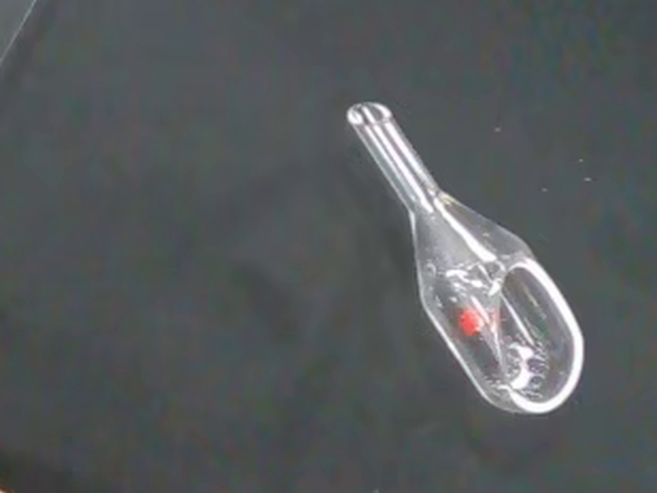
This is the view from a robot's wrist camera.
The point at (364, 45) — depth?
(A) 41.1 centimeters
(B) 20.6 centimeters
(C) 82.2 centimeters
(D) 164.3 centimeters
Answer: (A) 41.1 centimeters
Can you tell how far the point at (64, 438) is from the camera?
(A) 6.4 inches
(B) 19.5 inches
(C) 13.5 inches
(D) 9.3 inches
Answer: (C) 13.5 inches
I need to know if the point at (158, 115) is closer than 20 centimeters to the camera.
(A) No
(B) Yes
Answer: (A) No
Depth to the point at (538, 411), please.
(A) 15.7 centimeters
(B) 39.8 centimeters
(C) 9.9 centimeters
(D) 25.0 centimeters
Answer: (B) 39.8 centimeters
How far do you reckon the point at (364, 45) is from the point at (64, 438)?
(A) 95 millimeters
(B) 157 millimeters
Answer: (B) 157 millimeters
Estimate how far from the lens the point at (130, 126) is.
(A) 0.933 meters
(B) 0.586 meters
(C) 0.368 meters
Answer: (C) 0.368 meters
